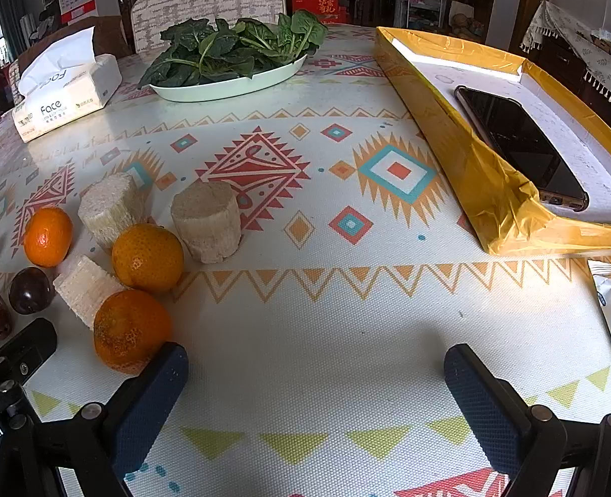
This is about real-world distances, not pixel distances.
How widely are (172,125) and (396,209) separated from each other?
19.1 cm

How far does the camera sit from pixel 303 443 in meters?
0.092

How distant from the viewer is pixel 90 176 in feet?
0.632

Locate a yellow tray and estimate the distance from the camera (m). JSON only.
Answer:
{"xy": [496, 192], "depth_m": 0.121}

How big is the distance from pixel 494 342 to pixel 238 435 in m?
0.109

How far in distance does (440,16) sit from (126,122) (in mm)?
3748

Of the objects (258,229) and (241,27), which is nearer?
(258,229)

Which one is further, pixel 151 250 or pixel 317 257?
pixel 317 257

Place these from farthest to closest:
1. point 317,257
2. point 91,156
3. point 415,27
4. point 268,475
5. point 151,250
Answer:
point 415,27 → point 91,156 → point 317,257 → point 151,250 → point 268,475

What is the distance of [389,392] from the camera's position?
102 millimetres

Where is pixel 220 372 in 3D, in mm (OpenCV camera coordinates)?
(-33, 47, 108)

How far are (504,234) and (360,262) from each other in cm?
7.0

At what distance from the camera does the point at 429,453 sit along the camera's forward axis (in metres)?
0.086

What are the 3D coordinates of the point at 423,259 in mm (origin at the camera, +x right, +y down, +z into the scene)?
(55, 5, 138)

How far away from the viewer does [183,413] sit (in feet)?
0.321

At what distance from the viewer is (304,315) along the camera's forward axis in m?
0.123

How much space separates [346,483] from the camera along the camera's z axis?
0.082 metres

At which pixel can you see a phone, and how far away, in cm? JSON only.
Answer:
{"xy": [521, 146], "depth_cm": 18.0}

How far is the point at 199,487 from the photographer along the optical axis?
80 mm

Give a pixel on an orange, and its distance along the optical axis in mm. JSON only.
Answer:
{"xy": [131, 330], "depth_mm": 92}
